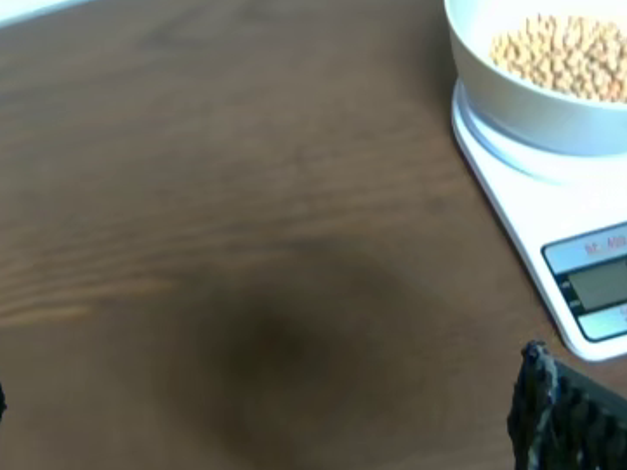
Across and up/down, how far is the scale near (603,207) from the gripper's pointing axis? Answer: Move the gripper 18.9 centimeters right and 7.3 centimeters down.
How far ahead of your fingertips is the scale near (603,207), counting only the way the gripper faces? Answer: Looks like 20.3 centimeters.
